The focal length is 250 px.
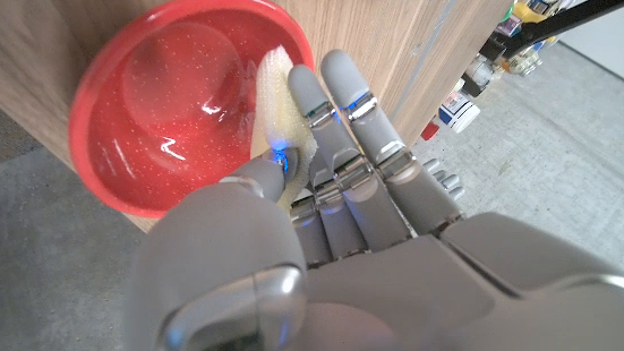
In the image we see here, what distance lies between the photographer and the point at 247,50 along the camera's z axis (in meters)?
0.191

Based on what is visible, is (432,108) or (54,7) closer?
(54,7)

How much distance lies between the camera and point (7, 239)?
77.3 cm

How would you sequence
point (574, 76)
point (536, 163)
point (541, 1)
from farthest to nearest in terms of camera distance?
point (574, 76), point (536, 163), point (541, 1)

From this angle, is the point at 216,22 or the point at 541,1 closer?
the point at 216,22

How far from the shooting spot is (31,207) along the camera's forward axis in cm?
83.3

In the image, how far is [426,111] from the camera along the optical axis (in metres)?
0.675

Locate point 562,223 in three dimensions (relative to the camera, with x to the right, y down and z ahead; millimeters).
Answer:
(1013, 184, 1083)

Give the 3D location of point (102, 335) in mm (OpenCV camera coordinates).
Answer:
(-633, 445, 694)

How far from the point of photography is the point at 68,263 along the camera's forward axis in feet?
2.522

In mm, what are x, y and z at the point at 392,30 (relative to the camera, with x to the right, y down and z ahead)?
(97, -162, 322)

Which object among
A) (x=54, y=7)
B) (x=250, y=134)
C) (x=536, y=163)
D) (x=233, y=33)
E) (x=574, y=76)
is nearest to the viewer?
(x=54, y=7)

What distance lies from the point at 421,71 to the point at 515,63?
110.8 cm

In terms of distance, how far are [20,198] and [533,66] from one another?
2.196 m

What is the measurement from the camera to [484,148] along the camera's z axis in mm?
1244

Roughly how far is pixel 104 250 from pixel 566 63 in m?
2.593

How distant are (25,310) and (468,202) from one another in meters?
1.590

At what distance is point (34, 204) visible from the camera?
2.759 feet

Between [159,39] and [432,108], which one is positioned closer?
[159,39]

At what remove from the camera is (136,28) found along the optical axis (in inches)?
3.97

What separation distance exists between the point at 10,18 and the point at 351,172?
0.170 m

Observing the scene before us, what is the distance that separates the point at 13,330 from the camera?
0.666m

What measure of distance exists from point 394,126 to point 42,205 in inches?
47.55
